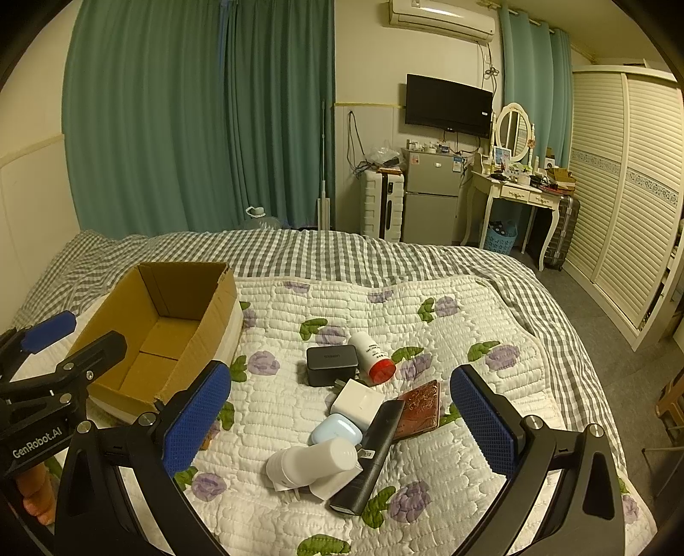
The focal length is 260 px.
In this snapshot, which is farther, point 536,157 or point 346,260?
point 536,157

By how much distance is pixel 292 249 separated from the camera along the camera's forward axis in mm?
520

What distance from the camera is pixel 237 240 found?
58.6cm

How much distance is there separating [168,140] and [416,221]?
177.4cm

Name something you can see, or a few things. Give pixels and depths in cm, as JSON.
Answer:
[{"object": "dark remote", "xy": [384, 433], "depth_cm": 26.0}, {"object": "quilt", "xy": [428, 342], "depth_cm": 36.6}, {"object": "white charger", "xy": [333, 485], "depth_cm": 20.7}]

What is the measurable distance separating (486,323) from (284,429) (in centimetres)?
31.1

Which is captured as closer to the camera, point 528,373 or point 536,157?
point 528,373

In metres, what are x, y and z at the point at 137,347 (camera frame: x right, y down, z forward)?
(-0.332, 0.099, 0.327)

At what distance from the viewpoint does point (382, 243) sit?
592 millimetres

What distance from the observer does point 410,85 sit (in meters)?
1.527

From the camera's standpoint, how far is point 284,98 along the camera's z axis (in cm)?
173.1

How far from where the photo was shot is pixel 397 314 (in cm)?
41.8

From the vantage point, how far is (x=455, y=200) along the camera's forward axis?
5.732 ft

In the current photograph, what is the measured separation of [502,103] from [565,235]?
1.251m

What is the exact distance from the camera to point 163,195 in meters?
1.218

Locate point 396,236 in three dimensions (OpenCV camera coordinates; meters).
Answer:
(0.399, -0.373, 1.896)

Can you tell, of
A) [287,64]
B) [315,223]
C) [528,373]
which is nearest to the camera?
[528,373]

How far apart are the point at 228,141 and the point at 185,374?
7.515ft
